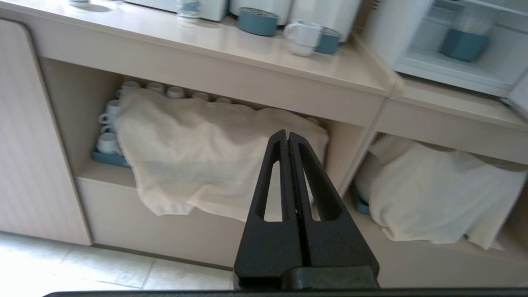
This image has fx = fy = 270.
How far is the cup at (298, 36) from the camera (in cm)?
67.5
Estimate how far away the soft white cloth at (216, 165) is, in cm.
91.1
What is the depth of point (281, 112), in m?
0.972
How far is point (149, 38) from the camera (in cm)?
57.5
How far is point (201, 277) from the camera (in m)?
1.065
